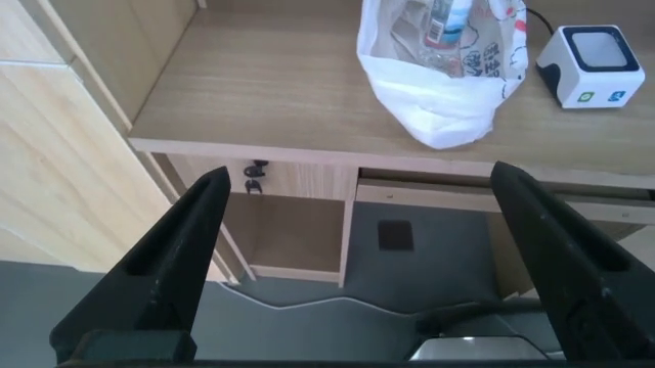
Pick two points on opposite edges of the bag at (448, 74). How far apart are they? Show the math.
Physical size ≈ 19.6 cm
Edges: (367, 74), (524, 74)
Apparent size = 524 − 367 = 157 px
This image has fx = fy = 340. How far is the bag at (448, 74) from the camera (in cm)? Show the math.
Depth = focal length × physical size / apparent size = 340 × 19.6 / 157 = 42.4 cm
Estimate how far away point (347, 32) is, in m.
0.583
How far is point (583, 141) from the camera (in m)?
0.455
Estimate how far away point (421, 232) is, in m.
1.142
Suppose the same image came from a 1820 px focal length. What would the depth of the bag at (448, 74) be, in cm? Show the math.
Depth = focal length × physical size / apparent size = 1820 × 19.6 / 157 = 227.2 cm
